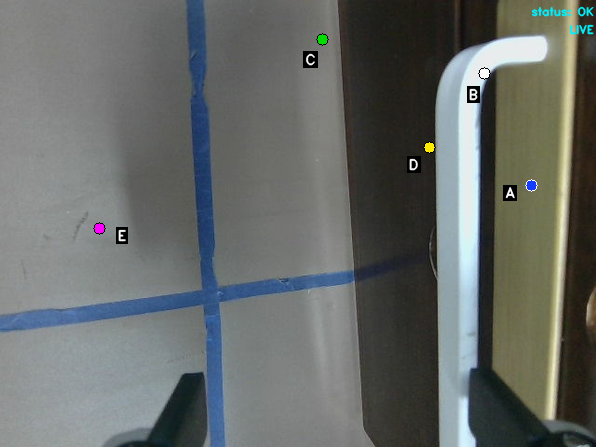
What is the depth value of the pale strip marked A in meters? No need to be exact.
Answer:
0.16 metres
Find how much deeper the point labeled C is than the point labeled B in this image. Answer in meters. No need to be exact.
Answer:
0.14 metres
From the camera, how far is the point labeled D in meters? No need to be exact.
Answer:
0.21 metres
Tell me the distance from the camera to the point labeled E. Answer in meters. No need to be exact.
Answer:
0.26 metres
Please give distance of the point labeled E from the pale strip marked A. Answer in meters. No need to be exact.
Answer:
0.23 metres
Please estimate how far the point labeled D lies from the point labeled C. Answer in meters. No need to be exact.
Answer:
0.12 metres
